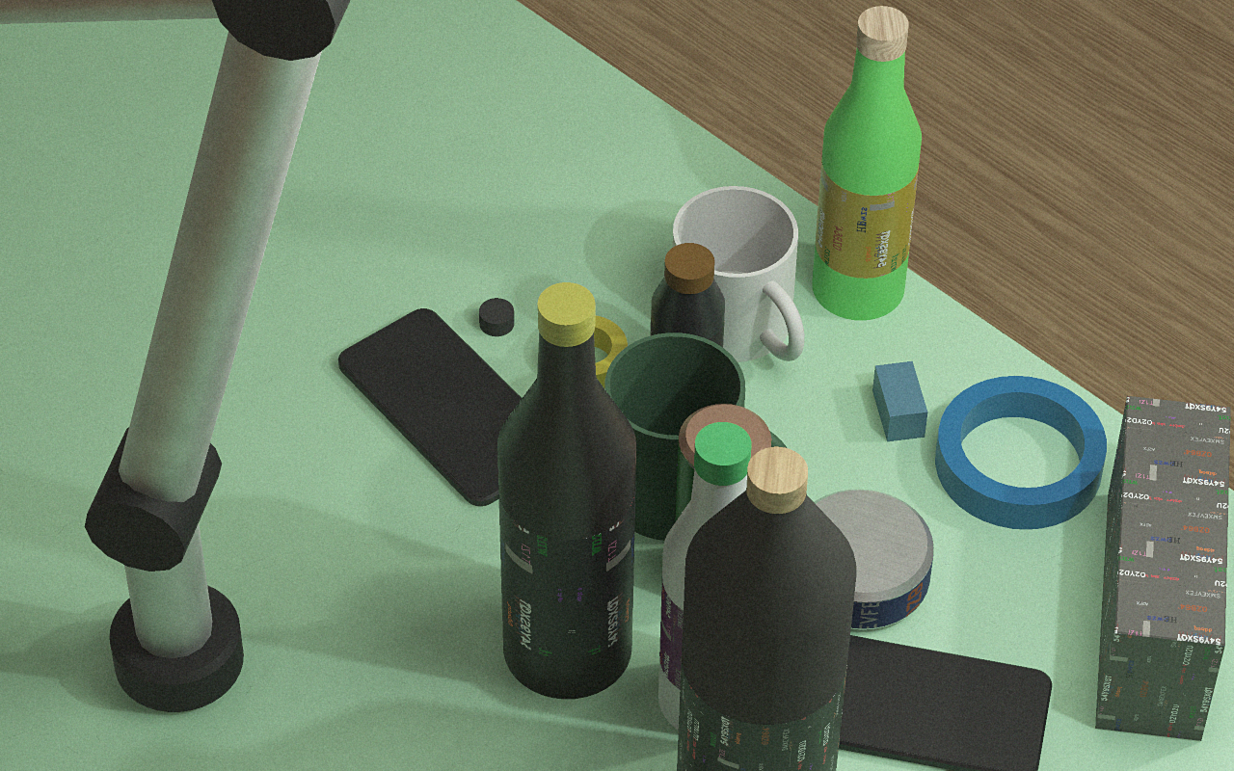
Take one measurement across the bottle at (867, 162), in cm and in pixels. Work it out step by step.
Physical size ≈ 6.0 cm
Opposite edges: (821, 157), (918, 168)
Size in pixels = √((918 - 821)² + (168 - 157)²) = 98 px
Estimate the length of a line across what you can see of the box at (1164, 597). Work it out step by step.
Physical size ≈ 19.8 cm
Opposite edges: (1157, 735), (1175, 401)
Size in pixels = √((1175 - 1157)² + (735 - 401)²) = 334 px
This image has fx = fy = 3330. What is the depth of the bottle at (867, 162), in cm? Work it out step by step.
Distance = focal length · physical size / size in pixels = 3330 · 6.0 / 98 = 203.9 cm
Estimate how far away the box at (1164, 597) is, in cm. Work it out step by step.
Distance = focal length · physical size / size in pixels = 3330 · 19.8 / 334 = 197.4 cm
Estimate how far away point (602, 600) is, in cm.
187.1
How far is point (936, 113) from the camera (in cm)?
321.3
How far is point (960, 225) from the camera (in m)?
3.115
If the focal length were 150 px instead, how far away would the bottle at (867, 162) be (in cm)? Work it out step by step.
Distance = focal length · physical size / size in pixels = 150 · 6.0 / 98 = 9.2 cm
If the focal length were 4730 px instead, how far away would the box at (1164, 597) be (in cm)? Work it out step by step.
Distance = focal length · physical size / size in pixels = 4730 · 19.8 / 334 = 280.4 cm
